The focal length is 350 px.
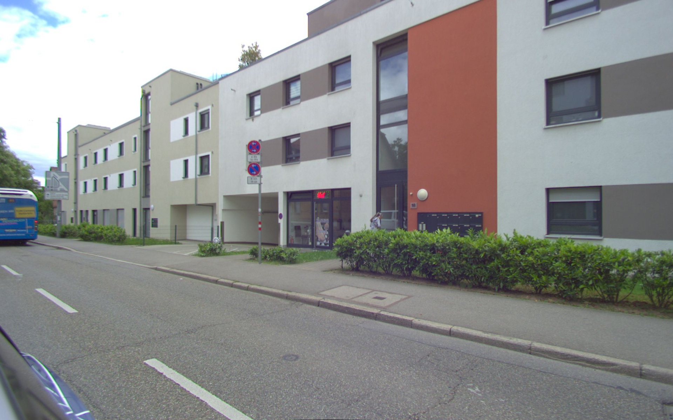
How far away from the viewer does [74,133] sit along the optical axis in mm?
43334

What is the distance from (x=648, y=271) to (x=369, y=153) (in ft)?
31.9

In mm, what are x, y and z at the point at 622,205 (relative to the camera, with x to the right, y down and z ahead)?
(7294, -79, 8764)

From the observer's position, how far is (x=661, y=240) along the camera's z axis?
8.29m

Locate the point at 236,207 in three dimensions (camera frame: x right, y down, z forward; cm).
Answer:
(-584, -7, 2147)

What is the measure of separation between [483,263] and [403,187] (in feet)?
22.2

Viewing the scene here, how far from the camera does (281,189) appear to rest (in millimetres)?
17303

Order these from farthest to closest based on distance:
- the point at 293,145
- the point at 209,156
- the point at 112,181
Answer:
the point at 112,181 → the point at 209,156 → the point at 293,145

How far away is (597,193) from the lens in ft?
30.5

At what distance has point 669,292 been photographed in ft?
19.5

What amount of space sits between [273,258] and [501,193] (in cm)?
735

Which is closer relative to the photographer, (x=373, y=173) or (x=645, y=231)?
(x=645, y=231)

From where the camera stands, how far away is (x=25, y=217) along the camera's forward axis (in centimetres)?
1991

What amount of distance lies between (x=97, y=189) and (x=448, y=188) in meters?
37.9

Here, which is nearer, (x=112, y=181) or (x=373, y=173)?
(x=373, y=173)

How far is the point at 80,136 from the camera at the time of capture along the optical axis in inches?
1652

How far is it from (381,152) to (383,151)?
20 centimetres

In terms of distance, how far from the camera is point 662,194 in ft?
27.2

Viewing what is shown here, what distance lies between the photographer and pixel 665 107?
27.0 ft

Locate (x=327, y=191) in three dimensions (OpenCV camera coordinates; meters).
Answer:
(-0.23, -0.89, 18.84)

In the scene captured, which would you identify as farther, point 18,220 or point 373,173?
point 18,220

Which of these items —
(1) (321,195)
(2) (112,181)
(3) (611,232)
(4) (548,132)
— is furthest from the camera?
(2) (112,181)

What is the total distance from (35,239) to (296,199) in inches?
626
